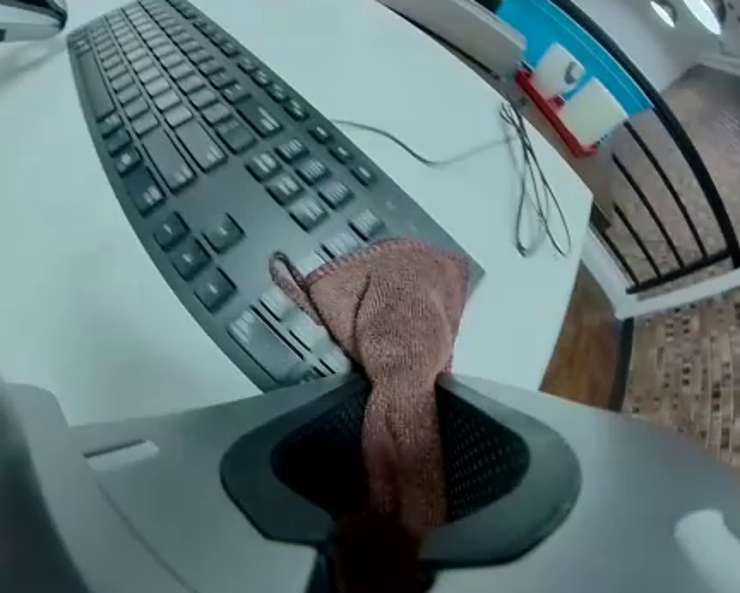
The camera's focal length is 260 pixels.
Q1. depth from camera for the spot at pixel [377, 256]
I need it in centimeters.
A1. Approximately 11.9 cm

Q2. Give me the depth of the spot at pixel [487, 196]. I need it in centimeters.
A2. Approximately 19.8 cm

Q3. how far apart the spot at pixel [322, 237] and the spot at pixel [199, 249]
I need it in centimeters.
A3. Approximately 5.9 cm

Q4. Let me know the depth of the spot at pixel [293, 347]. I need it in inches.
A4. Approximately 4.5 in

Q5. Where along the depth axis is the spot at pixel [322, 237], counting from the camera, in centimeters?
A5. Approximately 12.7 cm

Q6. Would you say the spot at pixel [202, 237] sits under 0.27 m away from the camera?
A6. Yes

